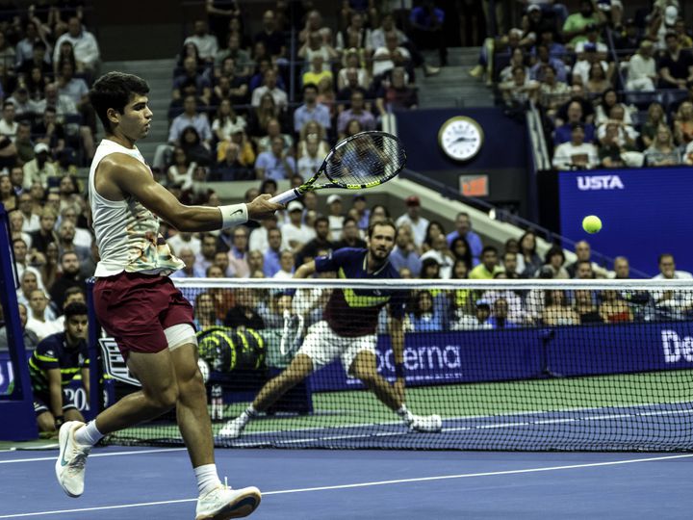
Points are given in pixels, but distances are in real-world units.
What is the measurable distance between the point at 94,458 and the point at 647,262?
1216cm

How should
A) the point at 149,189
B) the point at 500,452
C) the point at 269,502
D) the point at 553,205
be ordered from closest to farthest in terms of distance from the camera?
the point at 149,189
the point at 269,502
the point at 500,452
the point at 553,205

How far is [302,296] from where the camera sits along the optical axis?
570 inches

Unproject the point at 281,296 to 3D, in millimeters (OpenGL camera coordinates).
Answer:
(-642, -357, -15109)

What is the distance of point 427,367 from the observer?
640 inches

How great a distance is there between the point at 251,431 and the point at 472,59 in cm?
1488

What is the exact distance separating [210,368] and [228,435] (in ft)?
4.10

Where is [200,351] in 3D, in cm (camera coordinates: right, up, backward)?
(-131, -82, -1374)

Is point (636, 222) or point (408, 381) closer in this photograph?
point (408, 381)

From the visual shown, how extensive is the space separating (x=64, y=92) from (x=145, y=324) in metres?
16.9

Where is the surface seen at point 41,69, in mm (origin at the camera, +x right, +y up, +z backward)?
(-4847, 3025, -24271)

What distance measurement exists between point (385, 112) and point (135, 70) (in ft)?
19.1

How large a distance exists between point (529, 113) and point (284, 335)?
10.2m

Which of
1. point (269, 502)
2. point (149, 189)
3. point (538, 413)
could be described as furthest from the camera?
point (538, 413)

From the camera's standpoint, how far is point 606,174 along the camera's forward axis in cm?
2158

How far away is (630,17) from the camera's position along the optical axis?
29.3 m

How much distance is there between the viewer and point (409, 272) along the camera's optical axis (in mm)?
19625

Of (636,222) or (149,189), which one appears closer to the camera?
(149,189)

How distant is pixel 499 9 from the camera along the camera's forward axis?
2698cm

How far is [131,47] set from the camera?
29.0m

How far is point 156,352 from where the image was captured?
25.3 feet

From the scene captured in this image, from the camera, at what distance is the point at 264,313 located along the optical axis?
49.6 ft
